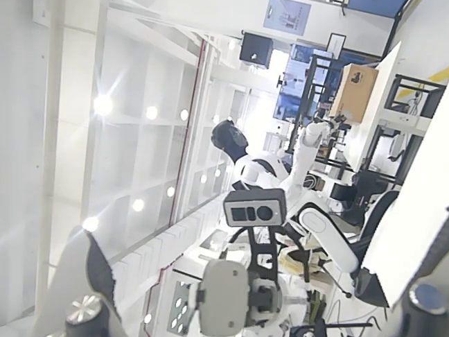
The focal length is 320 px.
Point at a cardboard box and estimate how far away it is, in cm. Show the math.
Pixel: (357, 79)
Edge pixels: (345, 117), (362, 66)
Span in pixels = sqrt((362 - 345)**2 + (117 - 66)**2) = 54 px
Physical span ~ 26.9 cm
Distance from the camera = focal length * physical span / span in pixels = 320 * 26.9 / 54 = 159.4 cm
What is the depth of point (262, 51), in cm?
526.7
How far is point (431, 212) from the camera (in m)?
0.452
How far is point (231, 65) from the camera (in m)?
6.214
